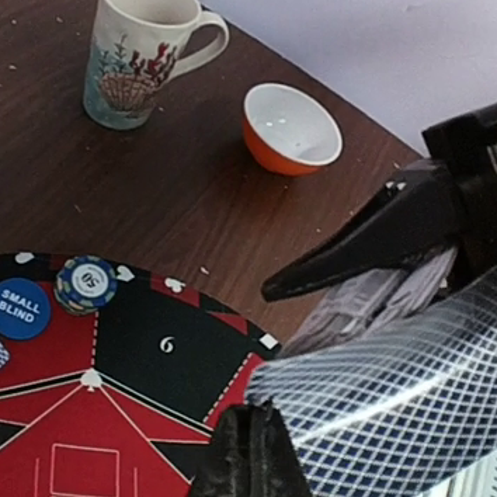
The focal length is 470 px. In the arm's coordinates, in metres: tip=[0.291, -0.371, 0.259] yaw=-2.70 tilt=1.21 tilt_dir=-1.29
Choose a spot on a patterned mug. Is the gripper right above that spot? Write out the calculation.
Patterned mug: pixel (128, 20)
Spot straight below the gripper: (107, 493)
Gap right in the image ~ -0.065 m (measured parallel to the ground, though from here the point appears right of the landing spot)
Gap up in the image ~ 0.316 m
Image right, in the arm's axes = (cos(yaw), sin(yaw)) = (cos(-2.70), sin(-2.70)) = (-0.904, -0.427)
Image up, in the arm's axes = (-sin(yaw), cos(yaw)) = (0.427, -0.904)
Move = gap right * image right + gap up * image up = -0.065 * (-0.904, -0.427) + 0.316 * (0.427, -0.904) = (0.194, -0.258) m
Target = tip + move = (0.291, -0.371) + (0.194, -0.258) = (0.485, -0.629) m
Distance to move = sqrt(0.194**2 + (-0.258)**2) = 0.323 m
Lined up (within 0.02 m)? 0.323 >= 0.02, so no
